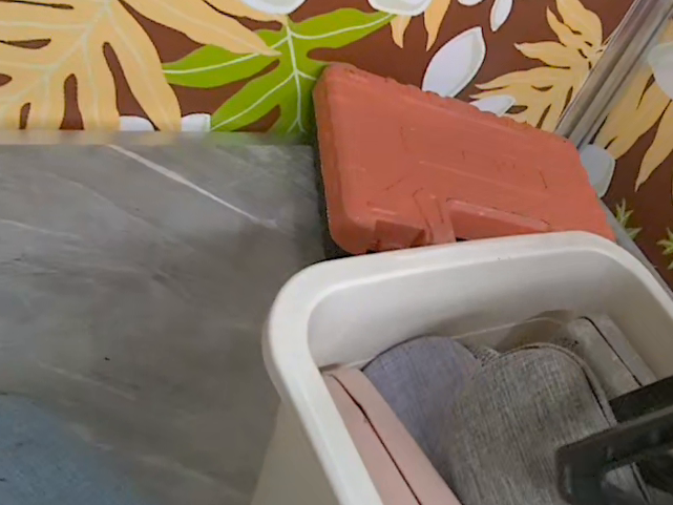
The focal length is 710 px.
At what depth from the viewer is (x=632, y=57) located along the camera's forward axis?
0.77 m

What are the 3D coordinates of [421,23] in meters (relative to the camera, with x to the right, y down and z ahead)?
(0.080, -0.189, 0.641)

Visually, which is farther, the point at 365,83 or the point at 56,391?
the point at 365,83

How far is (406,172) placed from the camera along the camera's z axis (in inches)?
21.87

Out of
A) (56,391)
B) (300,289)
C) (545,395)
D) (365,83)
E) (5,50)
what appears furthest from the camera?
(365,83)

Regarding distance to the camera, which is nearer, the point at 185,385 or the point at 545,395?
the point at 545,395

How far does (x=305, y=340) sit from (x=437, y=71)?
1.624 ft

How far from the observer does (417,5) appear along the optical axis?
62.6 cm

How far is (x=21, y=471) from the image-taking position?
0.34 meters

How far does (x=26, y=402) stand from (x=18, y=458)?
3.8 cm

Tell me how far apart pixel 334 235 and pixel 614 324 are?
21.7cm

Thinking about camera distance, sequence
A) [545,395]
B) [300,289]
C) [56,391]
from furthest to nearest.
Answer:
[56,391], [300,289], [545,395]

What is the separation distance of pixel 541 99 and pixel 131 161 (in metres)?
0.46

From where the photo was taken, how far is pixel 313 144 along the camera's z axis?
2.144ft

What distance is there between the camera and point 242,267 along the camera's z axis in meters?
0.52

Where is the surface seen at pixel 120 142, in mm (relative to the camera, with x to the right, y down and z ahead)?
(-149, -73, 569)

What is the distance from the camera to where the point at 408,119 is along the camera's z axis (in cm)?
60.9

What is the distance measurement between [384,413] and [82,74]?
0.38m

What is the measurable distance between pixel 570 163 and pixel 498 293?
369 mm

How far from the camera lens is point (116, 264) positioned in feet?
1.59

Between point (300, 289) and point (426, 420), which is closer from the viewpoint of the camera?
point (300, 289)

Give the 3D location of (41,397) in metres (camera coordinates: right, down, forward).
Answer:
(-0.148, 0.073, 0.408)

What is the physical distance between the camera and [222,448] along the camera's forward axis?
418 millimetres
